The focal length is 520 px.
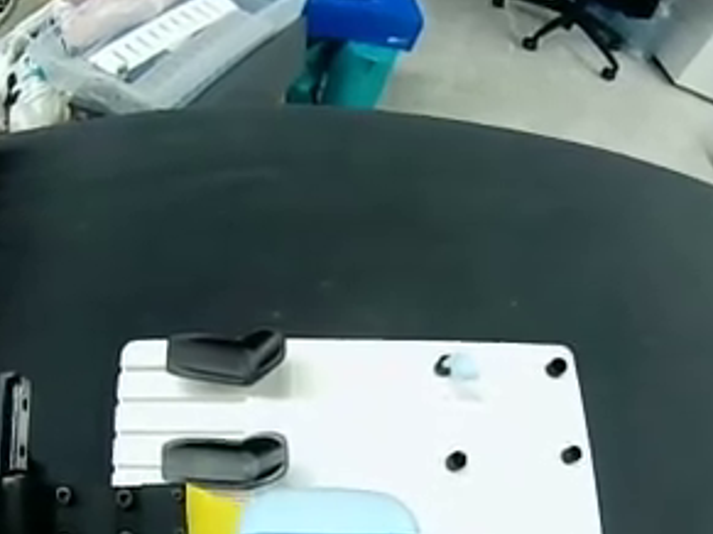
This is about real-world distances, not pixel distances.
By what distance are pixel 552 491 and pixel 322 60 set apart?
4.289ft

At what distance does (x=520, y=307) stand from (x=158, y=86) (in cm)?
46.5

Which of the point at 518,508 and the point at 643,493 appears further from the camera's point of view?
the point at 643,493

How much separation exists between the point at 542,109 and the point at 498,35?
0.519m

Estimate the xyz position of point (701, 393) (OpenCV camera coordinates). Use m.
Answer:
(0.287, 0.088, 0.351)

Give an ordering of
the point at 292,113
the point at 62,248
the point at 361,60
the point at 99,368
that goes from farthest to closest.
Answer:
the point at 361,60 → the point at 292,113 → the point at 62,248 → the point at 99,368

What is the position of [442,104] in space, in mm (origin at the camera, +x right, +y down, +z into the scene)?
(282, -581, 1732)

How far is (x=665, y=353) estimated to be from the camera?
0.364 meters

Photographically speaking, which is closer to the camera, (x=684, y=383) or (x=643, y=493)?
(x=643, y=493)

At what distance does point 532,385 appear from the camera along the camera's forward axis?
32.0 cm

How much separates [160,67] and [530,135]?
0.466m

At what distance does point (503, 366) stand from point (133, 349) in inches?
9.32

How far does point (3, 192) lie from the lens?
36.5cm

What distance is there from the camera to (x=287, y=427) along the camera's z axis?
28.3 cm

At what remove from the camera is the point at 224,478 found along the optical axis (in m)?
0.237

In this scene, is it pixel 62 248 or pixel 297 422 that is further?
pixel 62 248

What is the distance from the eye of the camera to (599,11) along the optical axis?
86.99 inches

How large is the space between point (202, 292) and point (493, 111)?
1.647m

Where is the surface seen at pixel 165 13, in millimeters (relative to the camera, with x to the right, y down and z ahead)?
(-290, -409, 696)

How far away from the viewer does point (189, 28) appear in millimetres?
683

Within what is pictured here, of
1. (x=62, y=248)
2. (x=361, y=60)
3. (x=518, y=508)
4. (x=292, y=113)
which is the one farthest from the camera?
(x=361, y=60)

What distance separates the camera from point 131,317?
1.038ft

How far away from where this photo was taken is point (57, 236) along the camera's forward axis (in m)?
0.345
